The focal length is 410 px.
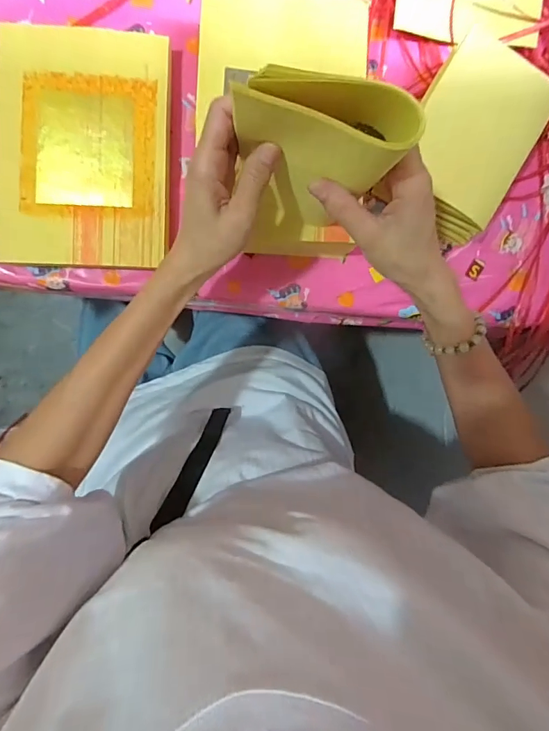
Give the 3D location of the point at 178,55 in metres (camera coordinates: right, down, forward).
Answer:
(-0.100, -0.326, 0.394)

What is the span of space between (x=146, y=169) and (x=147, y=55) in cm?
11.1

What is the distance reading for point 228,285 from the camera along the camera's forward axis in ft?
1.412

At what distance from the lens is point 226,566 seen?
26.5 centimetres

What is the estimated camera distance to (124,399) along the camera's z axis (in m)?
0.346

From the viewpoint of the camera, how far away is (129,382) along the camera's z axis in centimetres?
33.7

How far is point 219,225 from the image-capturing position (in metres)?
0.284

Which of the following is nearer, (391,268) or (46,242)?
(391,268)

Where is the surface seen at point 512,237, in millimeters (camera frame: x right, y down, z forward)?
(264, -146, 441)

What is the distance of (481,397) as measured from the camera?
0.345 metres

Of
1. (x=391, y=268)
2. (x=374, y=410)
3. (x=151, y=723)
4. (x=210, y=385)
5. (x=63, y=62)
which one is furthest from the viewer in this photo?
(x=374, y=410)

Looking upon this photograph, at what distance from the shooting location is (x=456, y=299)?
0.324 metres

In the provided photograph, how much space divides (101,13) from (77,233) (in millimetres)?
231

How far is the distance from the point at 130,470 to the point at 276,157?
1.315 ft

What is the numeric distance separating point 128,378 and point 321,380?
330mm

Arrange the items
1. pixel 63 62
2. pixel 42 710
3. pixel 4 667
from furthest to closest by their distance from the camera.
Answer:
pixel 63 62, pixel 4 667, pixel 42 710

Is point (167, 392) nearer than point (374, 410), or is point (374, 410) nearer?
point (167, 392)

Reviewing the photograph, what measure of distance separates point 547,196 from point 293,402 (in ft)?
1.237

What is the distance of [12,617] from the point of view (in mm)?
257

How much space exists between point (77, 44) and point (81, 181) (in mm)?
131

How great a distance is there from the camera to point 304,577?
0.265 m

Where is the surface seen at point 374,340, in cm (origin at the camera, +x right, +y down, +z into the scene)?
(26.1, -7.8, 107.2)
